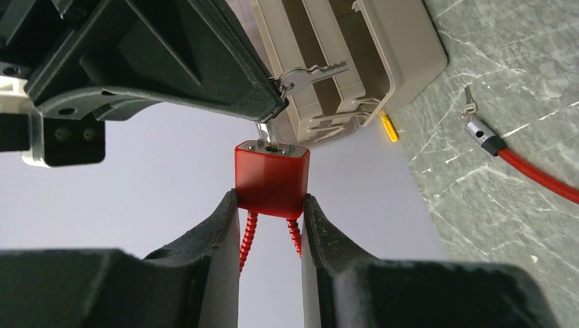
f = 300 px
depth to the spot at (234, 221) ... 4 inches
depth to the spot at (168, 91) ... 5 inches
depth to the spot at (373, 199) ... 29 inches
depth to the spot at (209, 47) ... 5 inches
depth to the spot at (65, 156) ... 7 inches
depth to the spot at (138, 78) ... 5 inches
